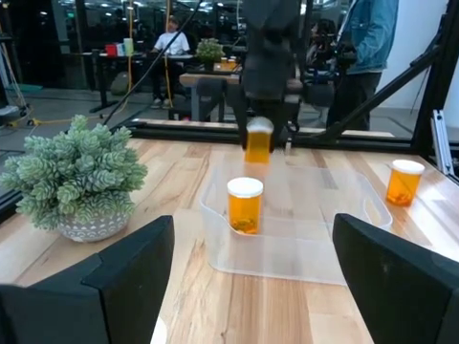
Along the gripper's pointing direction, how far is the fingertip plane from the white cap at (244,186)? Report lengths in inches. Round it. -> 11 in
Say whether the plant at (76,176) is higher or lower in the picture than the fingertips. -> higher
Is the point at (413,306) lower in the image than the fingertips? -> yes
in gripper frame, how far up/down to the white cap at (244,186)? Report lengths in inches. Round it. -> down: 4 in
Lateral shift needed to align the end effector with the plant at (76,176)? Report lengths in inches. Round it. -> left: 7 in
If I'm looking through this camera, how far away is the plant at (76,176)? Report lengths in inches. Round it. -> 13 in
